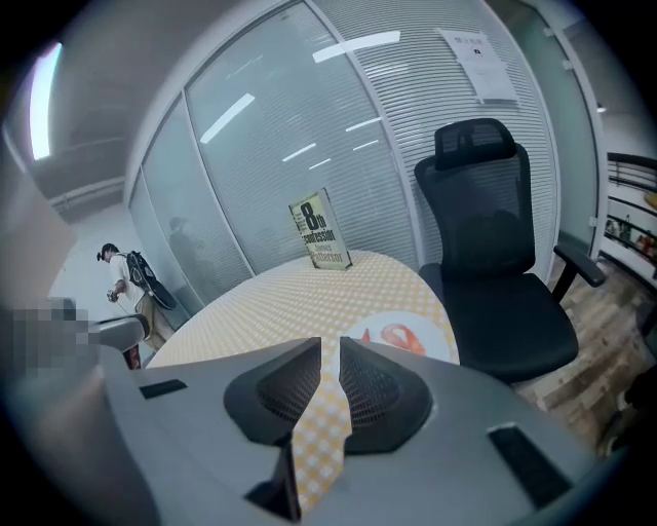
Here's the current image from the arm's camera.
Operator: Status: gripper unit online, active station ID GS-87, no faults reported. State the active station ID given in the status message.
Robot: GS-87
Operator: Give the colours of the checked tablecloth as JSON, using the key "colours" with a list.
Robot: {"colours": ["yellow", "white"]}
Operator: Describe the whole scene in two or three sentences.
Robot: A wide-angle view shows a round table with a checked cloth, a book standing upright on it, and a white round item with a red design near its edge. A black mesh office chair stands beside the table, in front of a curved wall of glass panels with horizontal stripes. A person wearing a backpack is in the background on the left, and the gripper's dark jaws are in the foreground.
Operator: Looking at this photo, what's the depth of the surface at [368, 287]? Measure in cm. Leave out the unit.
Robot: 35.2
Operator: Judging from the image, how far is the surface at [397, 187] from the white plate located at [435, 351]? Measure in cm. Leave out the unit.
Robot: 69.6
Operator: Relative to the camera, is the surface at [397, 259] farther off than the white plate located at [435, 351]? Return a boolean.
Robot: True
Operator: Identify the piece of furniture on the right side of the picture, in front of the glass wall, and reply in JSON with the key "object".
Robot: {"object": "office chair"}
